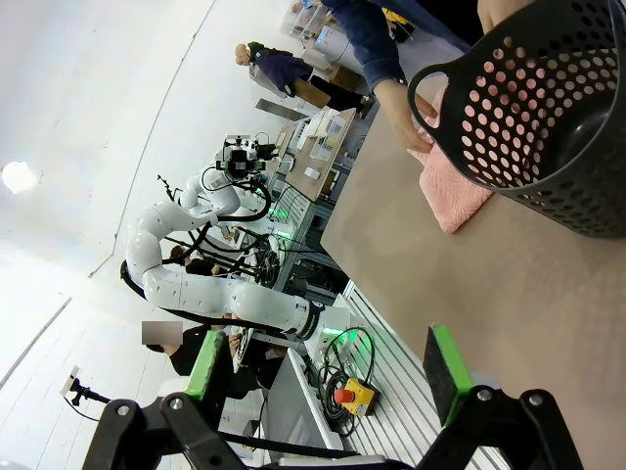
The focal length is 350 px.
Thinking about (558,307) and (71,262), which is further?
(71,262)

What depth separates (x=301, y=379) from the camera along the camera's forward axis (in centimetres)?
117.3

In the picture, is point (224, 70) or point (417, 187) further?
point (224, 70)

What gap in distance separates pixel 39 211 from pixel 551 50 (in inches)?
173.89

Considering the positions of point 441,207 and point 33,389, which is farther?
point 33,389

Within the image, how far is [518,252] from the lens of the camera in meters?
0.456

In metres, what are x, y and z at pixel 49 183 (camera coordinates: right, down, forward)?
(-2.920, -0.641, 3.096)

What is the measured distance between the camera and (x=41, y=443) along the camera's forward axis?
1400 millimetres

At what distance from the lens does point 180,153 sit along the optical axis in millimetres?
3411

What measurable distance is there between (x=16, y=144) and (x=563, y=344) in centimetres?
455.3

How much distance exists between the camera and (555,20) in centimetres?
27.8

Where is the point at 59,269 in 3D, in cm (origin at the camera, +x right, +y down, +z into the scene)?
(-284.9, 31.2, 322.9)

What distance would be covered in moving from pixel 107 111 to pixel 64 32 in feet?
3.654

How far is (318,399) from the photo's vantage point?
1071mm

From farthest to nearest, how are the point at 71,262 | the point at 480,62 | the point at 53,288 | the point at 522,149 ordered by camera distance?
the point at 71,262, the point at 53,288, the point at 522,149, the point at 480,62

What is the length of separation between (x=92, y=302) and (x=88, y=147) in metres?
1.610

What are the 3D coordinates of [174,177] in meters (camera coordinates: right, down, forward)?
(-1.464, -0.671, 3.480)

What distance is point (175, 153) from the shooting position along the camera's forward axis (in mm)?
3399

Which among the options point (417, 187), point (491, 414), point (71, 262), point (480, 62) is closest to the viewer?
point (491, 414)

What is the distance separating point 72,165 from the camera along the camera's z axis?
3125 millimetres

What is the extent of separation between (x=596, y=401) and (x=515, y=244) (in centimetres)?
26.3

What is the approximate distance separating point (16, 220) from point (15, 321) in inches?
62.28

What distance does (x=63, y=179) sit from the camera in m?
3.137
